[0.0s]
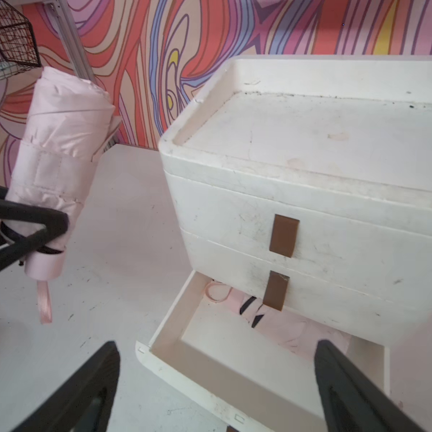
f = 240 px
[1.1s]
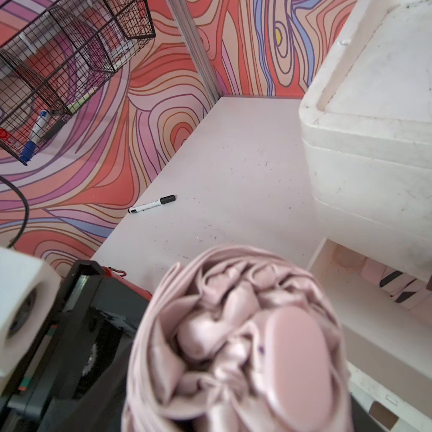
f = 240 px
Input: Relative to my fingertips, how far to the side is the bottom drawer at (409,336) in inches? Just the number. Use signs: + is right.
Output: 9.1
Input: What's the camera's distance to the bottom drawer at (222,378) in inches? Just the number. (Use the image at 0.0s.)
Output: 12.5
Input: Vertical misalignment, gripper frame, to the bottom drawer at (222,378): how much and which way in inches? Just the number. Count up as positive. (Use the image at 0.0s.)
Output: -9.1
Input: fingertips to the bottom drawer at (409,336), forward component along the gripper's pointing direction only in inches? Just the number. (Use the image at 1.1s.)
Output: 5.6
